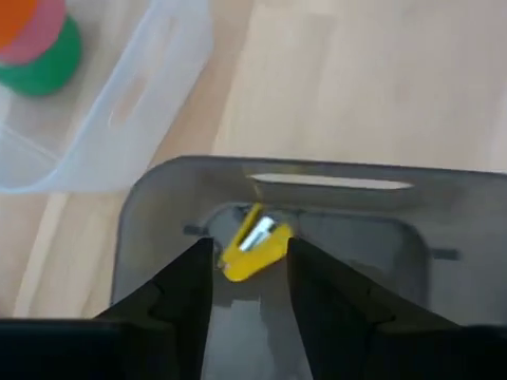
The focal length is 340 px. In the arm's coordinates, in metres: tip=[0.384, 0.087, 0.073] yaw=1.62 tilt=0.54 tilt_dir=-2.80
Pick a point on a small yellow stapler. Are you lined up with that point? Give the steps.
Small yellow stapler: pixel (258, 247)
Spot straight below the gripper: (260, 252)
Offset right in the picture ≈ -0.002 m
Offset up in the picture ≈ 0.002 m
Picture right, in the arm's axes = (cos(yaw), sin(yaw)) = (cos(1.62), sin(1.62)) = (-0.049, 0.999)
Picture up, in the arm's axes = (-sin(yaw), cos(yaw)) = (-0.999, -0.049)
Move = offset right · picture right + offset up · picture up = -0.002 · (-0.049, 0.999) + 0.002 · (-0.999, -0.049) = (-0.002, -0.002) m
New position = tip + move = (0.384, 0.087) + (-0.002, -0.002) = (0.382, 0.085) m
Distance to move = √((-0.002)² + (-0.002)²) = 0.003 m
Lined up (within 0.02 m)? 0.003 < 0.02, so yes
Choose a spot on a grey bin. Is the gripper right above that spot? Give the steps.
Grey bin: pixel (445, 236)
Spot straight below the gripper: (260, 252)
Offset right in the picture ≈ 0.093 m
Offset up in the picture ≈ 0.007 m
Picture right, in the arm's axes = (cos(yaw), sin(yaw)) = (cos(1.62), sin(1.62)) = (-0.049, 0.999)
Picture up, in the arm's axes = (-sin(yaw), cos(yaw)) = (-0.999, -0.049)
Move = offset right · picture right + offset up · picture up = 0.093 · (-0.049, 0.999) + 0.007 · (-0.999, -0.049) = (-0.012, 0.093) m
New position = tip + move = (0.384, 0.087) + (-0.012, 0.093) = (0.372, 0.180) m
Distance to move = √((-0.012)² + 0.093²) = 0.094 m
Lined up (within 0.02 m)? 0.094 ≥ 0.02, so no
